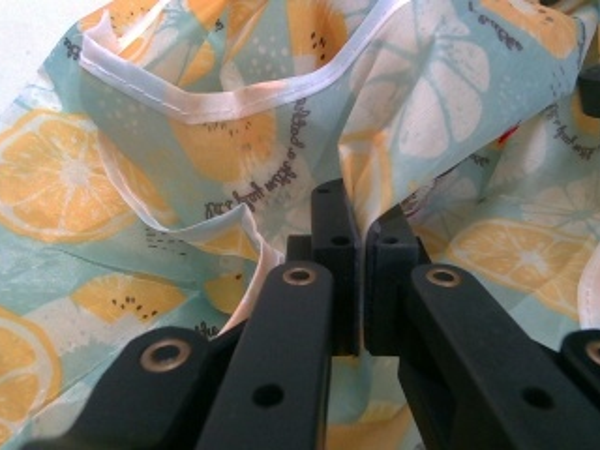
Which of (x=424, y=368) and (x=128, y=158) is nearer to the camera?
(x=424, y=368)

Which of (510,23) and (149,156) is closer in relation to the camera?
(510,23)

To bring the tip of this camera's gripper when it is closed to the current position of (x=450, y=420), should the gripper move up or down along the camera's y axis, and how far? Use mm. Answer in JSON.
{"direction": "down", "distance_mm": 37}

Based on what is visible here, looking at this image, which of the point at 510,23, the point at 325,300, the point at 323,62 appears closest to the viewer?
the point at 325,300

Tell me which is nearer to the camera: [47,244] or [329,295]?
[329,295]

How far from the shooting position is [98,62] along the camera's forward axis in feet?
0.352

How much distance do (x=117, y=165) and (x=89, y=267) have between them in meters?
0.033

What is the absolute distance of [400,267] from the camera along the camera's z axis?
0.082m

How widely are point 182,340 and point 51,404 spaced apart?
71 millimetres

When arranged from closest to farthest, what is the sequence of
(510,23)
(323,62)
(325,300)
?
(325,300)
(510,23)
(323,62)

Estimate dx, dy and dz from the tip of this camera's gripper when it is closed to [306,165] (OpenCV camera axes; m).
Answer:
(-0.008, -0.012, 0.009)

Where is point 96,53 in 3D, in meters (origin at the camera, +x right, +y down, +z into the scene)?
(-0.052, -0.044, 0.107)

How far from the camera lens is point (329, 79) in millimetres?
105

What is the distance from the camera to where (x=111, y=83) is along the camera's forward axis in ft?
0.356

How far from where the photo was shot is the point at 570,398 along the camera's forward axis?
47 mm

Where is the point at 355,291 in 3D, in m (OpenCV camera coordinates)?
(0.012, 0.014, 0.085)

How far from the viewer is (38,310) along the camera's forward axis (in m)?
0.118

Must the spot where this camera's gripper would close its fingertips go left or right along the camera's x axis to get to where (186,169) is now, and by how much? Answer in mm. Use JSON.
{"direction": "left", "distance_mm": 43}

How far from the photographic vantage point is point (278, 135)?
0.113 m

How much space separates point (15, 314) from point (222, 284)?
0.185ft

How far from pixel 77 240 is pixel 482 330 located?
122 millimetres

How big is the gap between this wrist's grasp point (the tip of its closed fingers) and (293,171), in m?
0.019

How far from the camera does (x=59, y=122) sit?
147mm

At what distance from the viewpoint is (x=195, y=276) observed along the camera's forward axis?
0.432 feet

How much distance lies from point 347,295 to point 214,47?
0.270ft

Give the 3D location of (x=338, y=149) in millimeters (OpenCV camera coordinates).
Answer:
(10, -20, 105)
